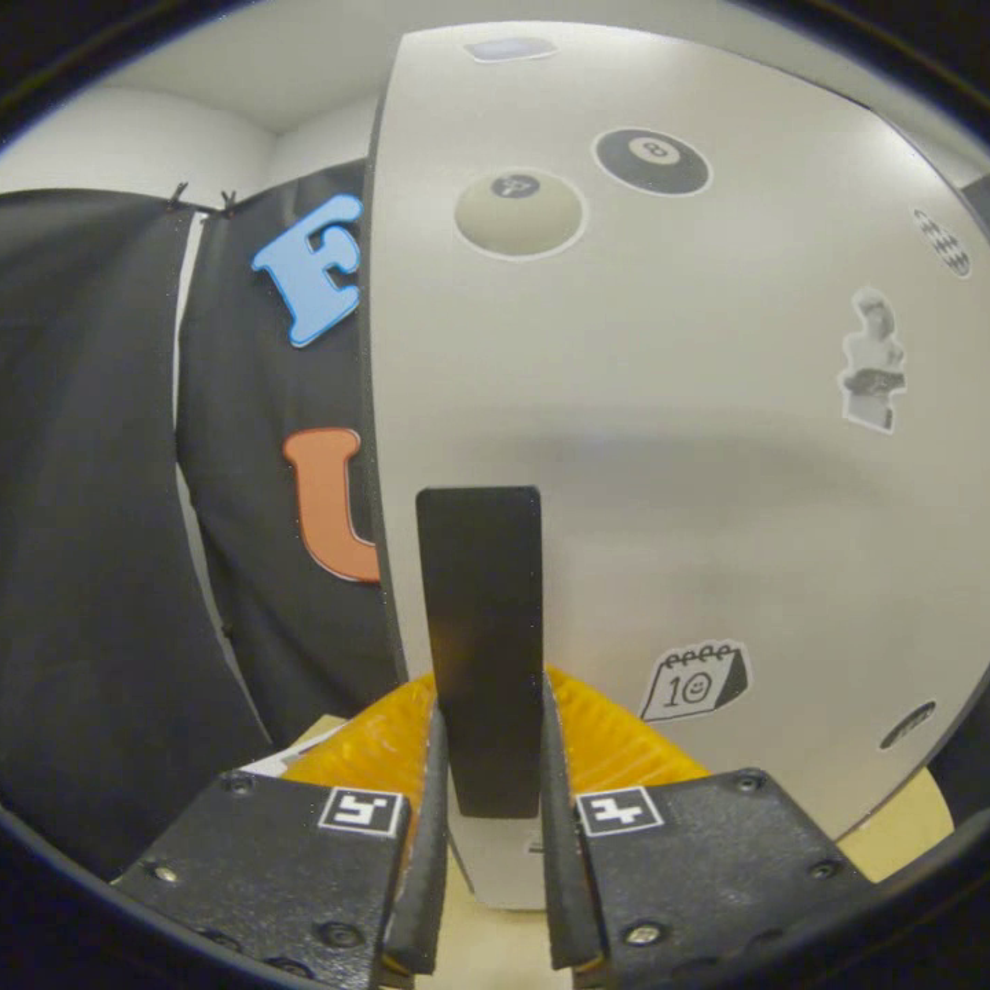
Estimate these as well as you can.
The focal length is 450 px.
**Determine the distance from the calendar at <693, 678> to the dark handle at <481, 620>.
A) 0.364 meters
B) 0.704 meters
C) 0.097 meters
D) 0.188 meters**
C

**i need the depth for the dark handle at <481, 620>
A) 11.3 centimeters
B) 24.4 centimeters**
A

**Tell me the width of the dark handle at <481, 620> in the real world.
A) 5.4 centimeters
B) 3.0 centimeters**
B

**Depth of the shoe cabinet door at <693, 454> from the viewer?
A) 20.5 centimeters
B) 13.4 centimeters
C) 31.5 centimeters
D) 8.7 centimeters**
B

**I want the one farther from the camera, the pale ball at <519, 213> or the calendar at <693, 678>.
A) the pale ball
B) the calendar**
B

